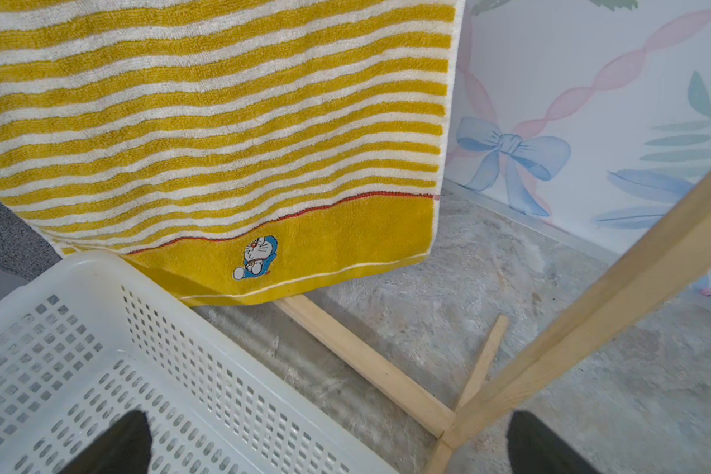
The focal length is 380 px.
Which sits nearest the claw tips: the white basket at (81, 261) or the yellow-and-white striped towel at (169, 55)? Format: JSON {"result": "yellow-and-white striped towel"}
